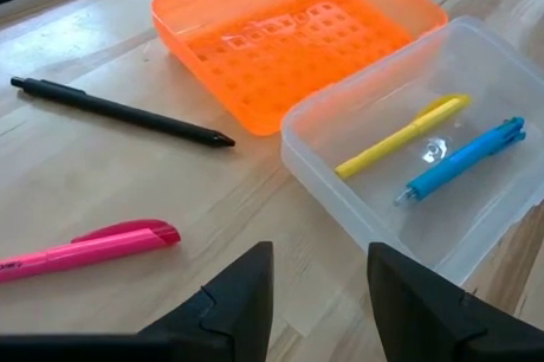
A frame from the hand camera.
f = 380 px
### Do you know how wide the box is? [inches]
It measures about 5.8 inches.

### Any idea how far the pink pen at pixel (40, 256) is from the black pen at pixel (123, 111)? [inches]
I get 4.0 inches.

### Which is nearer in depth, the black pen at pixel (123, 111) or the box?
The closer one is the black pen.

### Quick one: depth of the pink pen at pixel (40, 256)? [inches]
The pink pen at pixel (40, 256) sits about 7.3 inches away.

